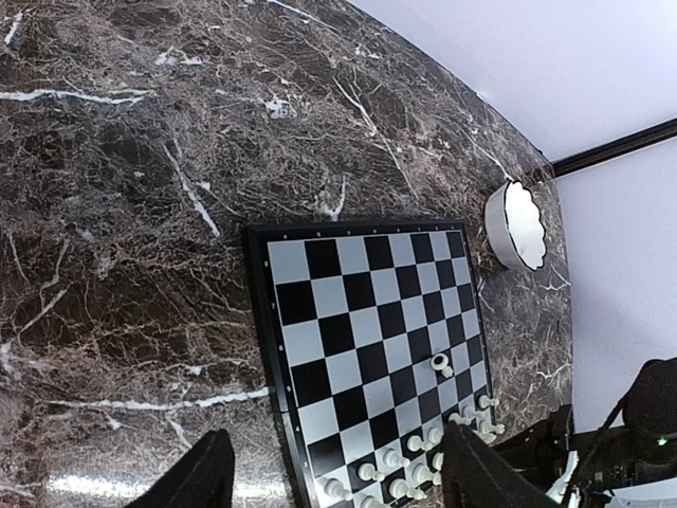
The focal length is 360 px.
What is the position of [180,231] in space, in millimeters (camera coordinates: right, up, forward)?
(-110, 18, 252)

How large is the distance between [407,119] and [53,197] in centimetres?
40.0

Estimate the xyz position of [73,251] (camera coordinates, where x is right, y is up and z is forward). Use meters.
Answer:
(-0.174, 0.003, 0.205)

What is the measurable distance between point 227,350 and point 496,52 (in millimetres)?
611

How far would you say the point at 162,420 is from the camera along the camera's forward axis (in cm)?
21.6

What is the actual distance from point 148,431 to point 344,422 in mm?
154

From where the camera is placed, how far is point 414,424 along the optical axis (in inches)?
12.57

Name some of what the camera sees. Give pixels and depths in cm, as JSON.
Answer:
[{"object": "board", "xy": [348, 319], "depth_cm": 30.2}]

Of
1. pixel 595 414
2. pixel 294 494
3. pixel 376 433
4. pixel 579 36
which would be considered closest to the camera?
pixel 294 494

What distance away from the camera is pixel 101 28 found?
9.17 inches

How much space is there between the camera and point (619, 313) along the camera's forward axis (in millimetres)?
608

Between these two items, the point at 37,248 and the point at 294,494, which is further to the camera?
the point at 294,494

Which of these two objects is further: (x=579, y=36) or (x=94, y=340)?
(x=579, y=36)

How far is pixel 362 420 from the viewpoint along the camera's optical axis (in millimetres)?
288

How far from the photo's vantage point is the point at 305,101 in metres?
0.346

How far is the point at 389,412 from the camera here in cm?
30.6

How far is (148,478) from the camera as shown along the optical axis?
0.651 feet

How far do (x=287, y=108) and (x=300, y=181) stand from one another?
0.077 metres
